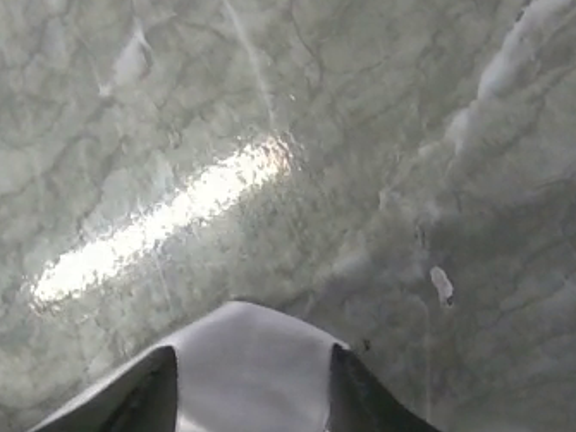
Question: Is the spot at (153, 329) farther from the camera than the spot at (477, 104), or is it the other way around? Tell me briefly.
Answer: I think the spot at (153, 329).

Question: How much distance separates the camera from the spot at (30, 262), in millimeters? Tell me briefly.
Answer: About 168 mm from the camera.

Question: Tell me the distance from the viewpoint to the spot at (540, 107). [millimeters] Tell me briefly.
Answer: 132 mm from the camera.

